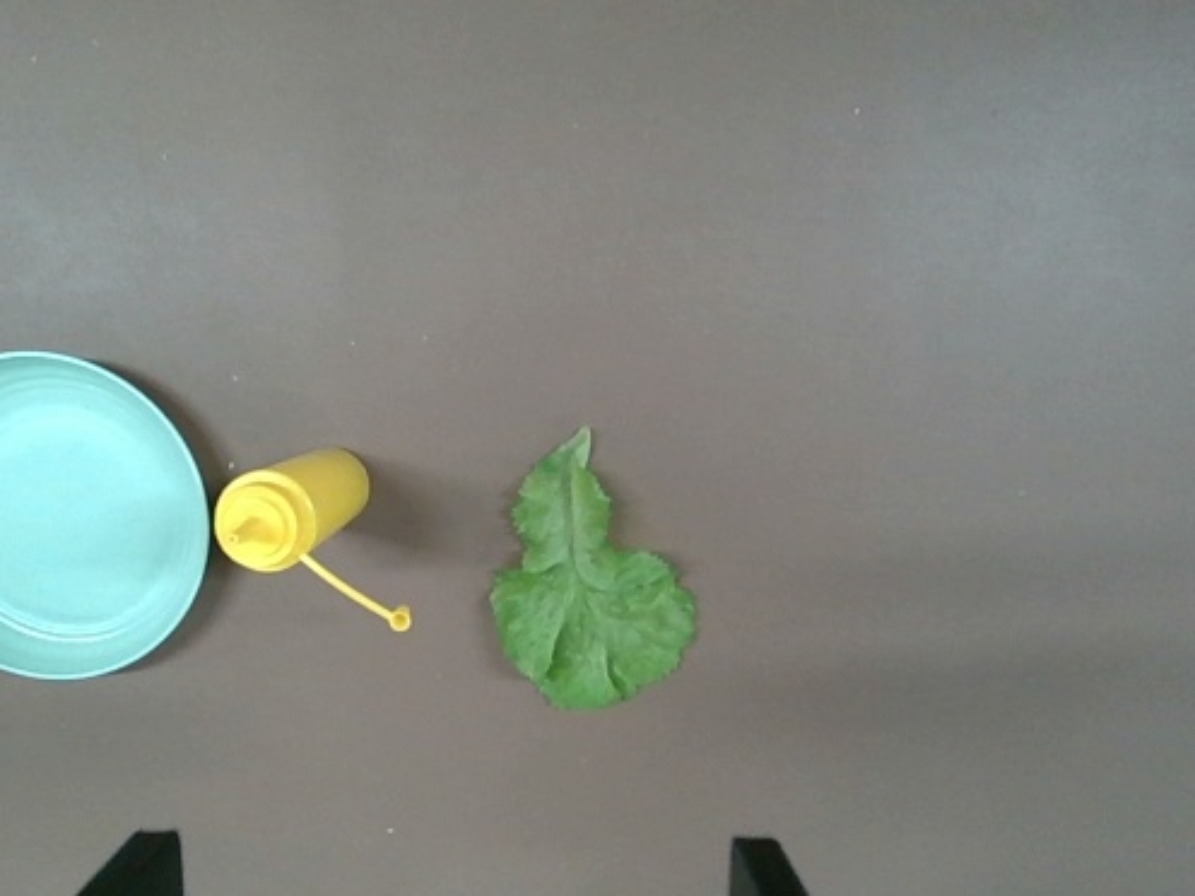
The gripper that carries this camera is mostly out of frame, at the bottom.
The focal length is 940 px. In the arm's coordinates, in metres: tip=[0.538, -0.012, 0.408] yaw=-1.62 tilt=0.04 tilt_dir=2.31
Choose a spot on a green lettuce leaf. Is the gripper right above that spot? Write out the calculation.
Green lettuce leaf: at (598, 617)
Where the gripper would land: (522, 521)
Error right in the picture ≈ 0.045 m
Error up in the picture ≈ -0.060 m
Picture right, in the arm's axes = (cos(yaw), sin(yaw)) = (cos(-1.62), sin(-1.62)) = (-0.049, -0.999)
Picture up, in the arm's axes = (-sin(yaw), cos(yaw)) = (0.999, -0.049)
Move = error right × picture right + error up × picture up = 0.045 × (-0.049, -0.999) + (-0.060) × (0.999, -0.049) = (-0.062, -0.042) m
Goal = tip + move = (0.538, -0.012) + (-0.062, -0.042) = (0.476, -0.054) m
Distance to move = √((-0.062)² + (-0.042)²) = 0.075 m
Lined up (within 0.02 m)? 0.075 ≥ 0.02, so no
